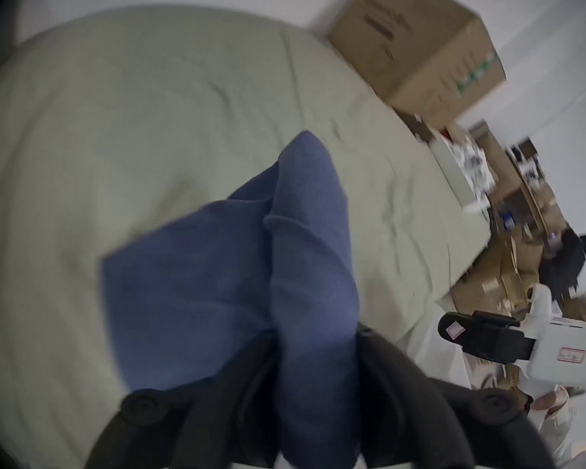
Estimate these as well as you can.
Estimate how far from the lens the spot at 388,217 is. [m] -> 0.359 meters, roughly.
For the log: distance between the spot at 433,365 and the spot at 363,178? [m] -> The distance is about 0.342 meters.
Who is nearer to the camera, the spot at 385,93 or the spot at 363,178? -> Going with the spot at 363,178.
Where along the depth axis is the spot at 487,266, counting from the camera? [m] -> The camera is 0.914 meters from the spot at 487,266.
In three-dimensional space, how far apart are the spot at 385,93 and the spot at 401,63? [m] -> Estimated: 0.131 meters.
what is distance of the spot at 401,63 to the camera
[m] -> Approximately 0.540 meters.
